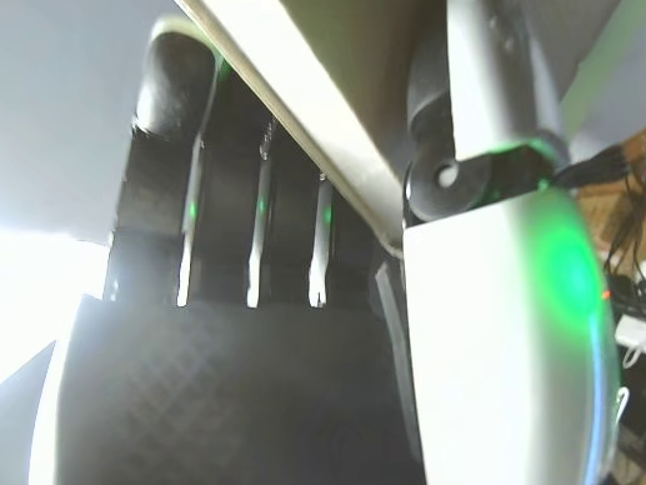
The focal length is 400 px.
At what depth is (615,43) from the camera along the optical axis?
279mm

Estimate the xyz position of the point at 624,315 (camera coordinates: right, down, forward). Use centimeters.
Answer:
(55.5, 13.1, 68.1)

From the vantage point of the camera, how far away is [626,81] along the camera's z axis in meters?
0.394

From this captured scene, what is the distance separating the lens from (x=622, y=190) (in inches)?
29.54

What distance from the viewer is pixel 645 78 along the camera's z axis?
0.379 metres

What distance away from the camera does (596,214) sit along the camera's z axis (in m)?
0.789

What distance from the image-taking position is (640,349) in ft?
2.180

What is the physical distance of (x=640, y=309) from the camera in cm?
64.5

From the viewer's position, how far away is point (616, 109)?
42.5 centimetres

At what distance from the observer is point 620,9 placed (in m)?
0.284

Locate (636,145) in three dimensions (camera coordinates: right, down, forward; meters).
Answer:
(0.604, -0.190, 0.738)

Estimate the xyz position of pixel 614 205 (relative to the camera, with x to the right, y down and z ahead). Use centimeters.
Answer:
(57.2, -7.5, 75.0)
